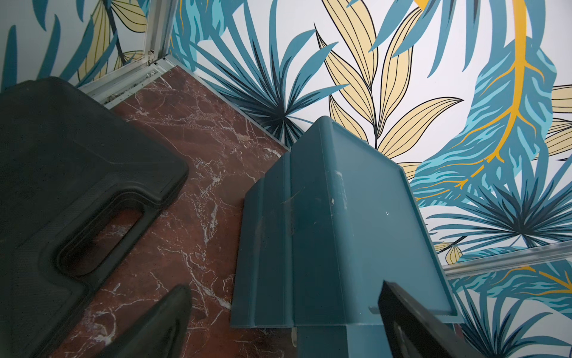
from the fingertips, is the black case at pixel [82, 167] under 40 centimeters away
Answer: Yes.
